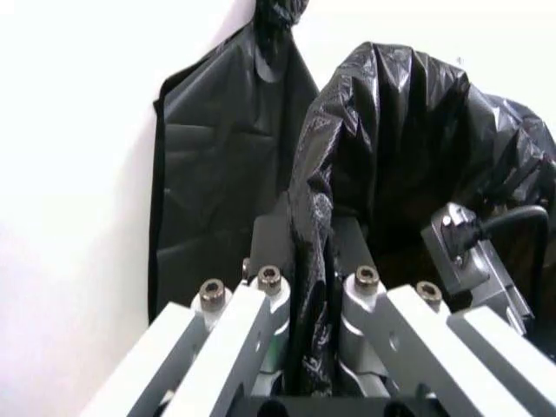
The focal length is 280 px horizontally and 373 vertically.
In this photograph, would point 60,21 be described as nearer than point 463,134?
No

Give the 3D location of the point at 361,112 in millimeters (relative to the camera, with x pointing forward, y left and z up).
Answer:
(131, -40, 34)

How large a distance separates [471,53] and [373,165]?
73.0 cm

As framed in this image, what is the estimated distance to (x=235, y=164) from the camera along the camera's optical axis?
1.354 ft

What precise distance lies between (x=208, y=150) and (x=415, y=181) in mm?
269

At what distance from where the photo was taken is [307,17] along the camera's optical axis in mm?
440

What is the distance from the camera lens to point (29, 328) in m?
0.350

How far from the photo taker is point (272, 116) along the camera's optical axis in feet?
1.410

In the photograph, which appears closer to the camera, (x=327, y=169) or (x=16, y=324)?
(x=327, y=169)

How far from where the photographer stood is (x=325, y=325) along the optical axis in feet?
0.311

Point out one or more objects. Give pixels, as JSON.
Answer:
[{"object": "film", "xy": [314, 261]}]

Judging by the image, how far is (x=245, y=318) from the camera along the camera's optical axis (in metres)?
0.075

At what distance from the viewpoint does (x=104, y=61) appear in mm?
324

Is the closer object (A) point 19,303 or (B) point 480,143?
(B) point 480,143

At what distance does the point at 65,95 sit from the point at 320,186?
338 mm

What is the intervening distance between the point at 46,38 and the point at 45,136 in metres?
0.078

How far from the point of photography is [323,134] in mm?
116

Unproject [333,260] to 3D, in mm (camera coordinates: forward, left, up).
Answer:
(99, -20, -13)
